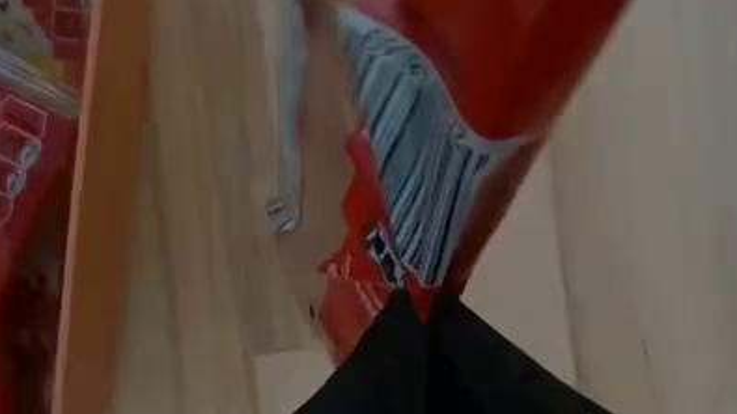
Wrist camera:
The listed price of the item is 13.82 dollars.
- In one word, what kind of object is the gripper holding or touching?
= Packet
- How far is the barcode at pixel 418,157 from the spot at pixel 23,178? (Unit: inches)
= 5.7
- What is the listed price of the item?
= 13.82 dollars
- Distance from camera: which is greater, the spot at pixel 23,178 or the spot at pixel 172,27?
= spot at pixel 172,27
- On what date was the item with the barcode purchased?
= The photo does not show when it was purchased, so I cannot tell.
- In the actual world, the spot at pixel 157,355 is how far from the spot at pixel 681,198? (Unit: inches)
= 8.9
- How far from the camera would you say the barcode at pixel 418,157 is? (Unit: inches)
= 4.0
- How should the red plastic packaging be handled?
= It should be gripped gently by its edge so that the thin plastic does not tear or crush its contents.
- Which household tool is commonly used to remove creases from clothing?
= An iron
